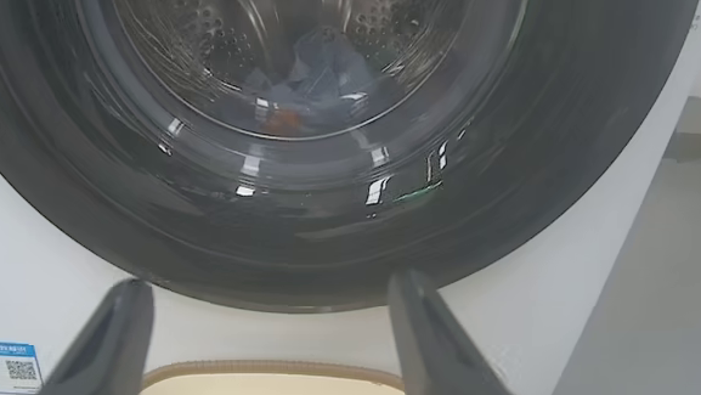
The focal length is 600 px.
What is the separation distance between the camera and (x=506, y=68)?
39.5 centimetres

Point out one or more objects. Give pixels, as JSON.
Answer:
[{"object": "drum", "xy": [216, 16]}]

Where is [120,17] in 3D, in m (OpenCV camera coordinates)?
(-0.154, -0.120, 0.382)

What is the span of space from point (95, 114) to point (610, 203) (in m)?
0.391

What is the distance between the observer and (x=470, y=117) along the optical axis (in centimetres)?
41.3

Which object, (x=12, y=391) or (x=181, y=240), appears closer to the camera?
(x=181, y=240)

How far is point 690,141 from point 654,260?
502 millimetres

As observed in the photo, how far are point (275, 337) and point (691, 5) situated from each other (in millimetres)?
387

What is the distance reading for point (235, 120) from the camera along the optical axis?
1.404ft

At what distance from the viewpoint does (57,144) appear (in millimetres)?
375

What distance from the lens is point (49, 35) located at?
359 mm

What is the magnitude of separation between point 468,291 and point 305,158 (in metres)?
0.186

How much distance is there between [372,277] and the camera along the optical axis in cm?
43.7

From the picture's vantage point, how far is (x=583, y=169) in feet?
1.340

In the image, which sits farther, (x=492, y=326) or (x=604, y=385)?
(x=604, y=385)

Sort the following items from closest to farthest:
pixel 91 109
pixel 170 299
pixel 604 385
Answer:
pixel 91 109 → pixel 170 299 → pixel 604 385

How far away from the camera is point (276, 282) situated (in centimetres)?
43.6

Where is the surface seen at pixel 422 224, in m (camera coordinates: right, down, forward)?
(0.050, 0.020, 0.429)
